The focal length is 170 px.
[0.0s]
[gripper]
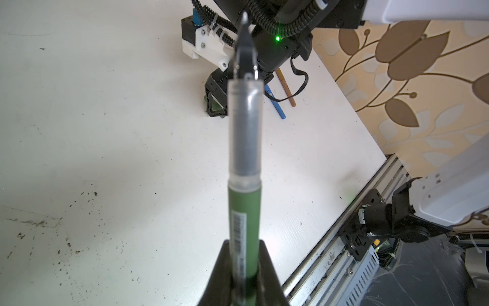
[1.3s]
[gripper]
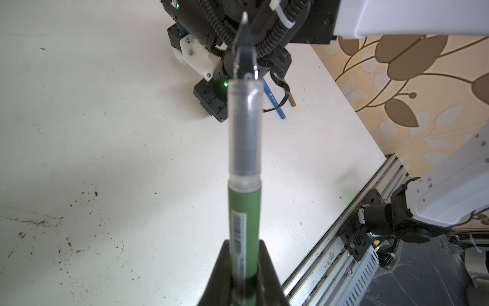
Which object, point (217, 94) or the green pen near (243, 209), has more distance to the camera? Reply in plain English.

Between point (217, 94) and the green pen near (243, 209), the more distant from the lens is point (217, 94).

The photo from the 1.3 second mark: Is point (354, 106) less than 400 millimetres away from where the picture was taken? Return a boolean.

False

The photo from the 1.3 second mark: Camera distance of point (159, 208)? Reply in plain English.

The distance from the camera to point (159, 208) is 272 millimetres.

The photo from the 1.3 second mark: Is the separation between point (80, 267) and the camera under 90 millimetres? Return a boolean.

False

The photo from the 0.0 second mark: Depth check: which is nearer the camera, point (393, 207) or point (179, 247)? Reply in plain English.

For point (393, 207) versus point (179, 247), closer to the camera is point (179, 247).

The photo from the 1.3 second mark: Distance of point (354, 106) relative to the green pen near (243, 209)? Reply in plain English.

Measured point to point, the green pen near (243, 209) and point (354, 106) are 745 millimetres apart.

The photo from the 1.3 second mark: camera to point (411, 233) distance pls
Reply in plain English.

The depth at point (411, 233) is 313 millimetres.

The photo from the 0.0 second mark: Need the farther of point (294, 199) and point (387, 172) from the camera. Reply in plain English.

Checking point (294, 199) against point (387, 172), the farther from the camera turns out to be point (387, 172).

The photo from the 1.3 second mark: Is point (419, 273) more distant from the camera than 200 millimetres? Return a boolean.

True

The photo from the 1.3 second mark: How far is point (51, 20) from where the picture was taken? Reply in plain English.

Point (51, 20) is at a depth of 308 millimetres.

